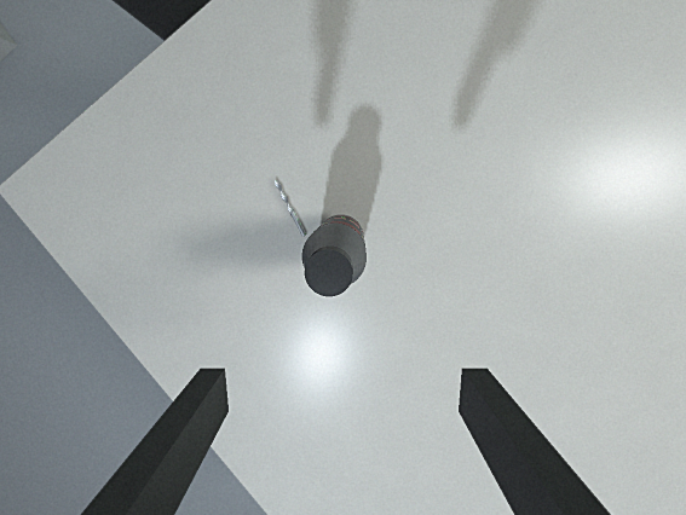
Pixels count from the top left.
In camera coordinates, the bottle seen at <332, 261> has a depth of 0.18 meters.
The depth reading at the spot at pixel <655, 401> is 0.36 meters.
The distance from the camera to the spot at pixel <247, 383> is 0.38 meters.
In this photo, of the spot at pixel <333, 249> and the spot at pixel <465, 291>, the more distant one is the spot at pixel <465, 291>.
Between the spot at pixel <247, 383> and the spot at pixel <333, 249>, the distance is 0.28 meters.
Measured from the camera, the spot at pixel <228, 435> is 0.40 meters away.
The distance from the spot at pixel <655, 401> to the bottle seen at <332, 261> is 0.44 meters.
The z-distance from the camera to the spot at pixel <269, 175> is 0.32 meters.
